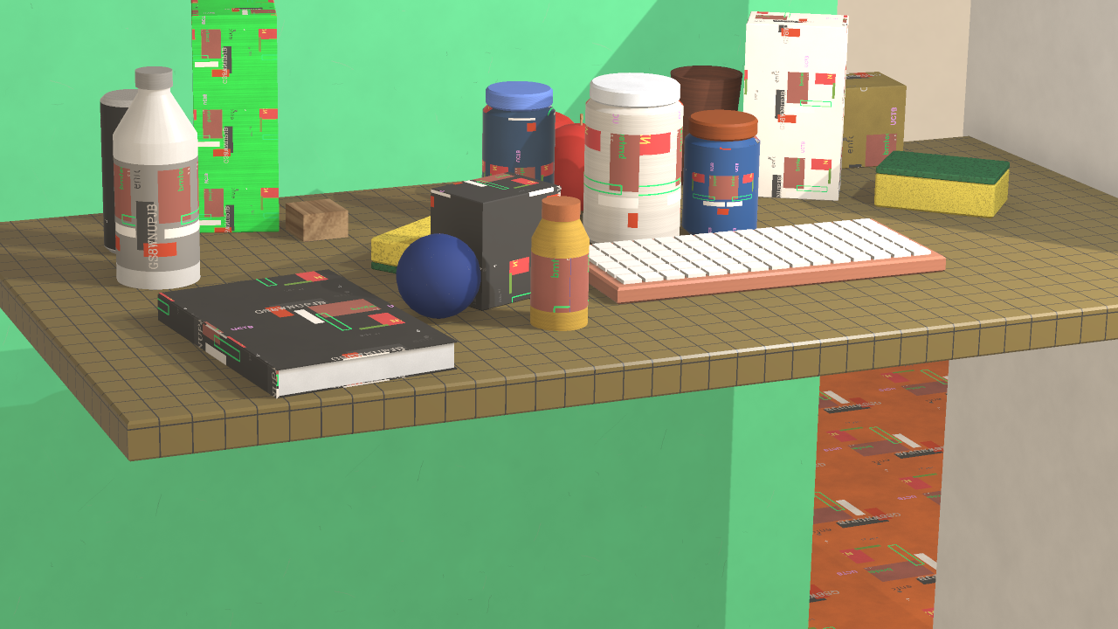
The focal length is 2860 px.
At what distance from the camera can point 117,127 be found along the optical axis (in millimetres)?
2307

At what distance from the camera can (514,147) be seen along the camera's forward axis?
97.60 inches

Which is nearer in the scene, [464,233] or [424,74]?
[464,233]

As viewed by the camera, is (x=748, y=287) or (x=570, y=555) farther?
(x=570, y=555)

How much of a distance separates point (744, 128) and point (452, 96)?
603mm

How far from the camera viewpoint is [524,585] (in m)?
3.197

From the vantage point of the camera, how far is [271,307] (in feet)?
7.218

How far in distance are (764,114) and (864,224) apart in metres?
0.181

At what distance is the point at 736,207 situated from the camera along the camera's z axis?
2477 mm

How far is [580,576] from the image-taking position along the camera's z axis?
126.89 inches

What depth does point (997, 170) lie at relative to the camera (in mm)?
2595

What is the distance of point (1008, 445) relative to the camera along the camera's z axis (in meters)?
2.880

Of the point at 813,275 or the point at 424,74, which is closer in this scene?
the point at 813,275

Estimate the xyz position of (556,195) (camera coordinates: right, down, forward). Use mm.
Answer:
(-2, -96, 2306)

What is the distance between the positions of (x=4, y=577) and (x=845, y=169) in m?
0.961

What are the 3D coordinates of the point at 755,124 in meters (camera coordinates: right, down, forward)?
(0.170, -0.164, 2.473)

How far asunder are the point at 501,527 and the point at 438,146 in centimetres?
44.7
